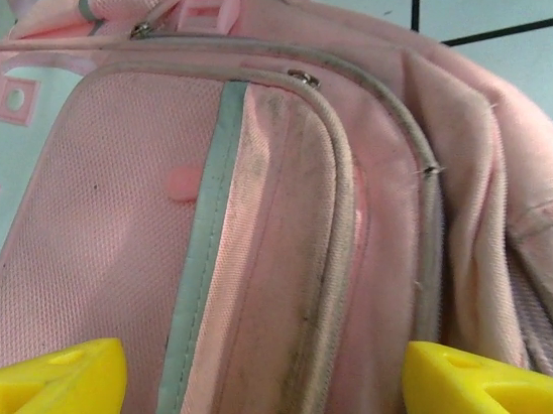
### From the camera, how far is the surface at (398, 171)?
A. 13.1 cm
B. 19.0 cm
A. 13.1 cm

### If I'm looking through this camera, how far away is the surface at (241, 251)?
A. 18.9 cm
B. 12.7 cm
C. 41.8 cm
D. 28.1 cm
B. 12.7 cm

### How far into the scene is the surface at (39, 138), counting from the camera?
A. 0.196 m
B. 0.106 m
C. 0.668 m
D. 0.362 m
A. 0.196 m

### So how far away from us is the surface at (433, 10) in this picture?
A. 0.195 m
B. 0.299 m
A. 0.195 m

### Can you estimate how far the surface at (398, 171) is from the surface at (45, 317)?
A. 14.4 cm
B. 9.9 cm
A. 14.4 cm

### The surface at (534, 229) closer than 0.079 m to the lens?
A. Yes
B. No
B. No

